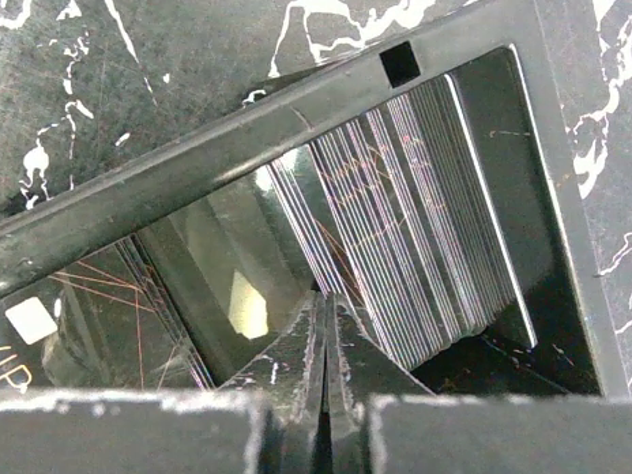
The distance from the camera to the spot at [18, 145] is 0.148 m.
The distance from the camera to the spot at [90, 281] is 0.151 m.
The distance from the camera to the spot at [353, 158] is 0.171 m.
